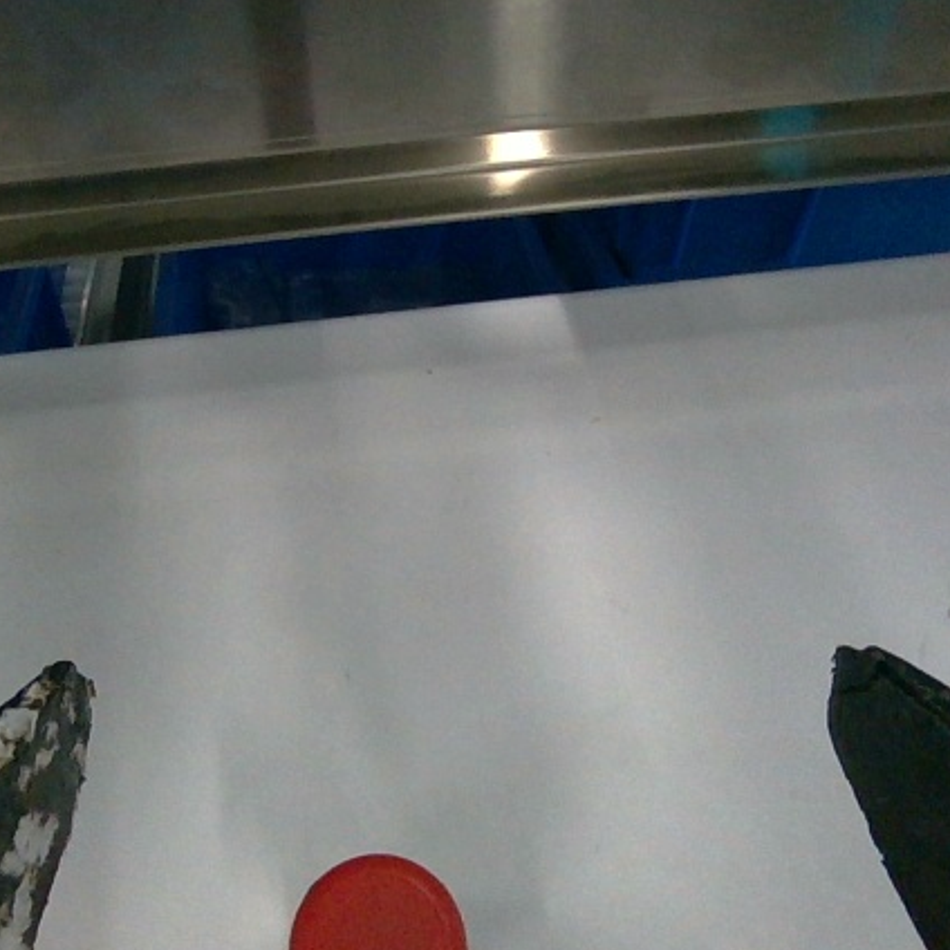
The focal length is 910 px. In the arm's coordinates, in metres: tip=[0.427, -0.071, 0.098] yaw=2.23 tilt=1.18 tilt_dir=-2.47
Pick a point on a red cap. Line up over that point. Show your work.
Red cap: pixel (379, 937)
Going straight down, the gripper lands at: (444, 910)
Gap right in the image: about -0.014 m
Gap up in the image: about -0.005 m
Image right, in the arm's axes = (cos(yaw), sin(yaw)) = (cos(2.23), sin(2.23)) = (-0.612, 0.790)
Image up, in the arm's axes = (-sin(yaw), cos(yaw)) = (-0.790, -0.612)
Move = gap right * image right + gap up * image up = -0.014 * (-0.612, 0.790) + (-0.005) * (-0.790, -0.612) = (0.013, -0.008) m
New position = tip + move = (0.427, -0.071) + (0.013, -0.008) = (0.440, -0.079) m
Distance to move = sqrt(0.013^2 + (-0.008)^2) = 0.015 m
Lined up before the move (within 0.02 m)? 0.015 < 0.02, so yes
